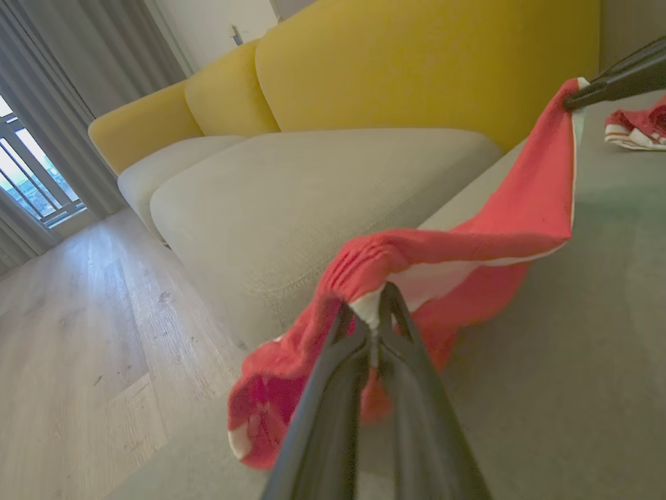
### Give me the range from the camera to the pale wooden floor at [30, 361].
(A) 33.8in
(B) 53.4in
(B) 53.4in

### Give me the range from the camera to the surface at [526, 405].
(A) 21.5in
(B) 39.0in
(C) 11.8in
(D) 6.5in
(D) 6.5in

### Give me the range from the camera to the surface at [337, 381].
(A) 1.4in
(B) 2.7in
(B) 2.7in

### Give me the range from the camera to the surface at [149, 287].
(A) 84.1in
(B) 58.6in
(B) 58.6in

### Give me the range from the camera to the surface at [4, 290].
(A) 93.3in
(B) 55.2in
(A) 93.3in

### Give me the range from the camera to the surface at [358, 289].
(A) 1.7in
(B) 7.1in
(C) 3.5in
(C) 3.5in

